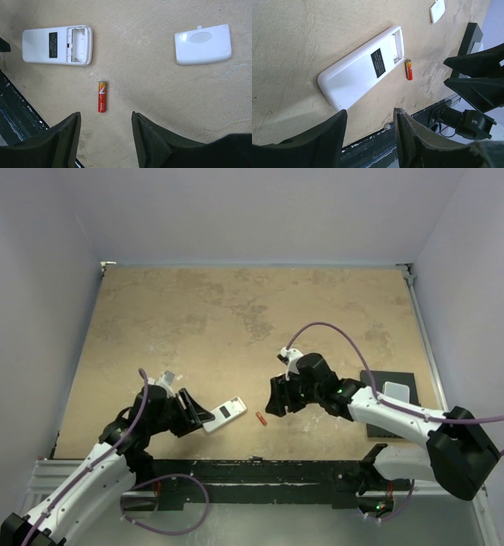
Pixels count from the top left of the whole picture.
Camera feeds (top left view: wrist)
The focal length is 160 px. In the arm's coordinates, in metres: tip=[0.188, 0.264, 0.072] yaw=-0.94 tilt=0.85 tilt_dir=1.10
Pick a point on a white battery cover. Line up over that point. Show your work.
White battery cover: pixel (202, 44)
Going straight down, the gripper lands at: (128, 101)
Offset right in the image ≈ 0.082 m
Offset up in the image ≈ 0.066 m
Image right, in the arm's axes = (cos(yaw), sin(yaw)) = (cos(-0.94), sin(-0.94)) = (0.590, -0.808)
Image up, in the arm's axes = (-sin(yaw), cos(yaw)) = (0.808, 0.590)
Move = offset right * image right + offset up * image up = 0.082 * (0.590, -0.808) + 0.066 * (0.808, 0.590) = (0.102, -0.027) m
New position = tip + move = (0.188, 0.264) + (0.102, -0.027) = (0.290, 0.237) m
Length of the move = sqrt(0.102^2 + (-0.027)^2) = 0.106 m
Lined up before the move (within 0.02 m)? 0.106 >= 0.02, so no
